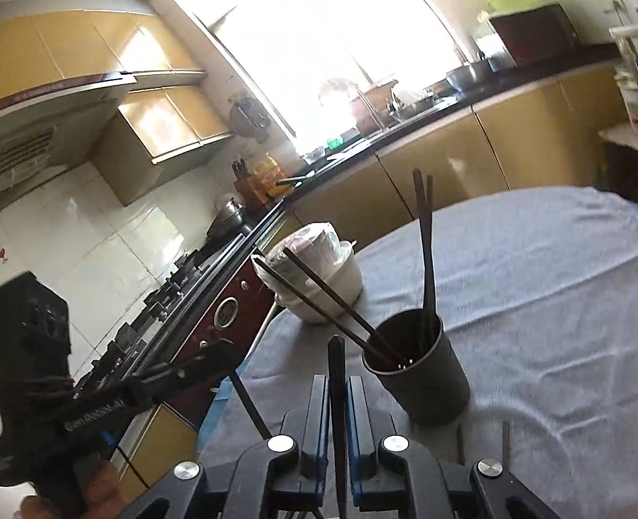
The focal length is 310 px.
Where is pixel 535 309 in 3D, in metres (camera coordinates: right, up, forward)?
(0.260, -0.051, 0.297)

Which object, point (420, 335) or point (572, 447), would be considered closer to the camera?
point (572, 447)

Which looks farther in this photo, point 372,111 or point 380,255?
point 372,111

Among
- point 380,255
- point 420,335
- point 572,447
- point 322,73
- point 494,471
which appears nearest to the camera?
point 494,471

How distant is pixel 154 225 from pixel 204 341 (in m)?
0.95

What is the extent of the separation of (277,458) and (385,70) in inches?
72.02

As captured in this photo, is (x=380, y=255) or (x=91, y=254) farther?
(x=91, y=254)

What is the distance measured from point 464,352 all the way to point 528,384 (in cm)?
9.7

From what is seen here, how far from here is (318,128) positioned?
171.2 cm

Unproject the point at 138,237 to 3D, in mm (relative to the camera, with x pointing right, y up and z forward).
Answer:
(-837, 129, 1249)

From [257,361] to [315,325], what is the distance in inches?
5.96

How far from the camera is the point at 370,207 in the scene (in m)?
1.22

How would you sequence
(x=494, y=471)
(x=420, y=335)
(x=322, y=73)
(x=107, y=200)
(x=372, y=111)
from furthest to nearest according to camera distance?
(x=322, y=73), (x=372, y=111), (x=107, y=200), (x=420, y=335), (x=494, y=471)

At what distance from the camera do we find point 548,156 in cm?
92.2

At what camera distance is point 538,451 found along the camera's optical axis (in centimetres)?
17.1

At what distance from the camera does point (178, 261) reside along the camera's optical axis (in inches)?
49.21

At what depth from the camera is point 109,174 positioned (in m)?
1.16

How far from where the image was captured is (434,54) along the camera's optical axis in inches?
52.88

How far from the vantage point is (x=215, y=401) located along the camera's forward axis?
0.56 m

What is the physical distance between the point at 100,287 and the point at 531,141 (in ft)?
5.83

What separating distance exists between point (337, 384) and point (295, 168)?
70.32 inches

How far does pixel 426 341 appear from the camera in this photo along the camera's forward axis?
0.28 m

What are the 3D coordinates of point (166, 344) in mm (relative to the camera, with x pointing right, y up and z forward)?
(-326, -169, 574)
